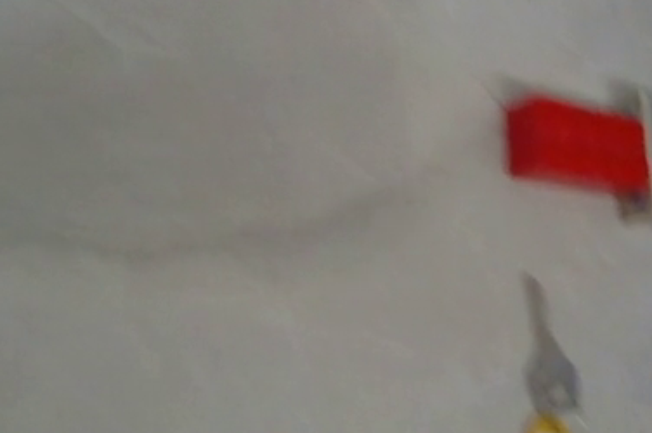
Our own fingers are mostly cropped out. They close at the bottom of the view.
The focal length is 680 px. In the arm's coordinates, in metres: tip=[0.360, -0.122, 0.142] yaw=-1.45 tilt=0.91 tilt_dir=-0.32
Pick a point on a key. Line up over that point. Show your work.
Key: at (548, 369)
Spot straight below the gripper: (112, 410)
Error right in the image ≈ 0.168 m
Error up in the image ≈ 0.012 m
Image right, in the arm's axes = (cos(yaw), sin(yaw)) = (cos(-1.45), sin(-1.45)) = (0.121, -0.993)
Image up, in the arm's axes = (-sin(yaw), cos(yaw)) = (0.993, 0.121)
Move = error right × image right + error up × image up = 0.168 × (0.121, -0.993) + 0.012 × (0.993, 0.121) = (0.032, -0.165) m
New position = tip + move = (0.360, -0.122) + (0.032, -0.165) = (0.392, -0.287) m
Length of the move = √(0.032² + (-0.165)²) = 0.168 m
Lined up to begin with (within 0.02 m)? 0.168 ≥ 0.02, so no
